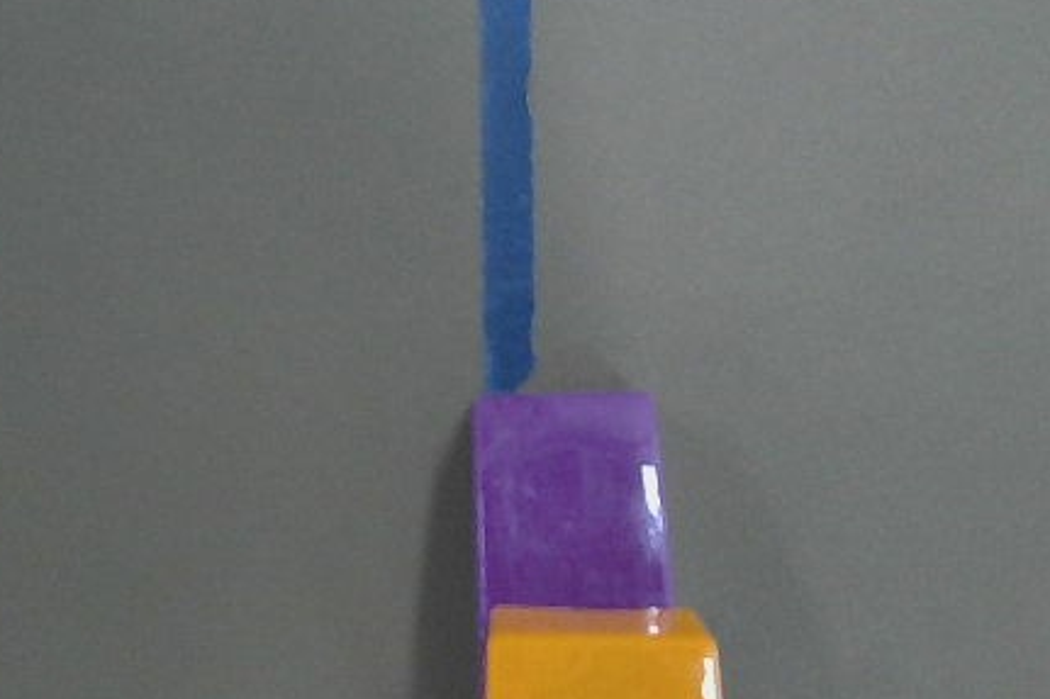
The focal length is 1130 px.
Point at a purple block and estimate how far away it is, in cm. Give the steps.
Pixel: (571, 512)
Edge pixels: (478, 513), (663, 505)
Span in pixels = √((663 − 478)² + (513 − 505)²) = 185 px
Actual span ≈ 3.1 cm
Depth = focal length × actual span ÷ span in pixels = 1130 × 3.1 ÷ 185 = 18.9 cm
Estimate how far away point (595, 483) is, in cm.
18.8
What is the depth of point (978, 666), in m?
0.211
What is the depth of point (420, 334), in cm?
20.9
